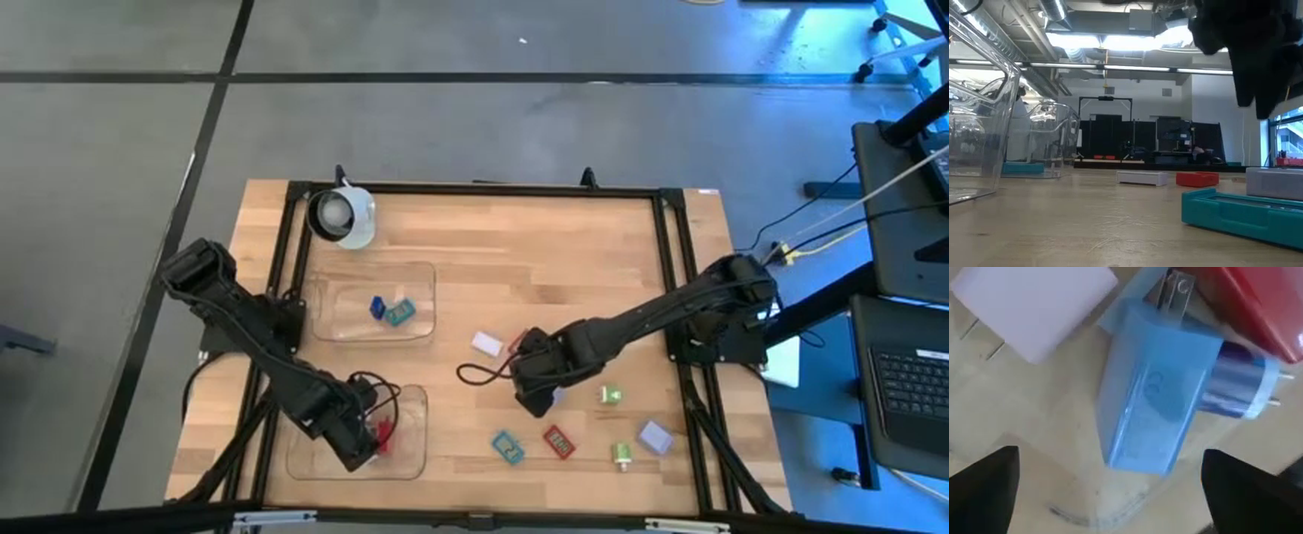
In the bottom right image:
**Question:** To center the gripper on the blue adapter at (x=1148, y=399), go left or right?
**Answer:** right

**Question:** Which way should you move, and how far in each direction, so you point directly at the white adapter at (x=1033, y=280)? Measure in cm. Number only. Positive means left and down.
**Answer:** (2.4, -5.4)

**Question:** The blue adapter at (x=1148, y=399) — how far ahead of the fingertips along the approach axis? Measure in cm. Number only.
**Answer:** 1.3

